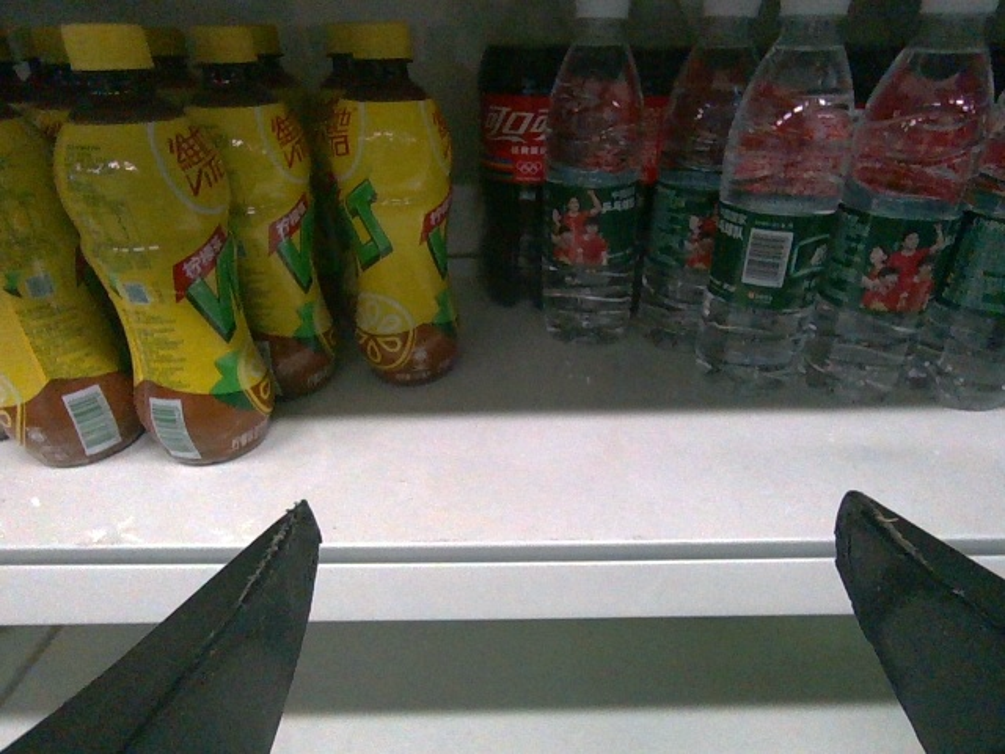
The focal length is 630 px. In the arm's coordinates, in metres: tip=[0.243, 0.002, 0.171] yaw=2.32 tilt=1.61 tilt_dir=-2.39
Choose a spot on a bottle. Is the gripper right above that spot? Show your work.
Bottle: at (142, 179)
Spot straight below the gripper: below the picture
Gap right in the picture ≈ -0.162 m
Gap up in the picture ≈ 0.190 m
Picture right, in the arm's axes = (cos(yaw), sin(yaw)) = (cos(2.32), sin(2.32)) = (-0.681, 0.732)
Picture up, in the arm's axes = (-sin(yaw), cos(yaw)) = (-0.732, -0.681)
Move = gap right × picture right + gap up × picture up = -0.162 × (-0.681, 0.732) + 0.190 × (-0.732, -0.681) = (-0.029, -0.248) m
Goal = tip + move = (0.243, 0.002) + (-0.029, -0.248) = (0.214, -0.246) m
Length of the move = √((-0.029)² + (-0.248)²) = 0.250 m
Lined up (within 0.02 m)? 0.250 ≥ 0.02, so no
